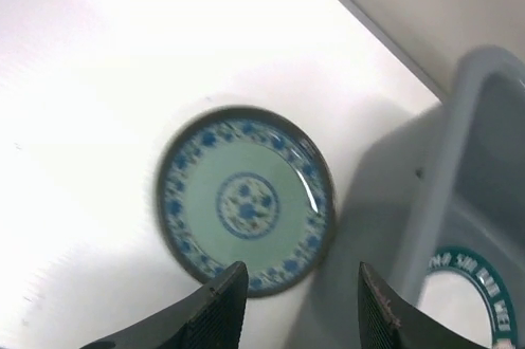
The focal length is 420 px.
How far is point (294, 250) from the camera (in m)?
0.351
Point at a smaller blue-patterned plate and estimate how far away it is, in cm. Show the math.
Position in the image: (245, 187)
Endpoints: (158, 201), (332, 201)
Apparent size = 332 - 158 = 174 px
Actual size ≈ 14.4 cm
Distance from the camera = focal length × actual size / apparent size = 420 × 14.4 / 174 = 34.8 cm
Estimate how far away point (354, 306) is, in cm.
26.6
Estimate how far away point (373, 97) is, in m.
0.420
